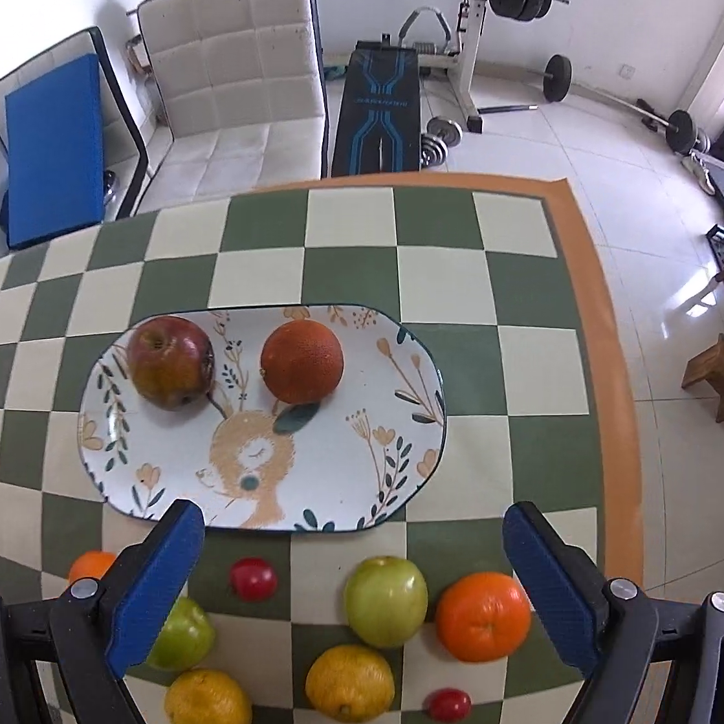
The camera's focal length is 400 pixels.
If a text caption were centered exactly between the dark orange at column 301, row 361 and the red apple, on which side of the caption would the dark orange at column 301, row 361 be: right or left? Right
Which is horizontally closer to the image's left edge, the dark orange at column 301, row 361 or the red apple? The red apple
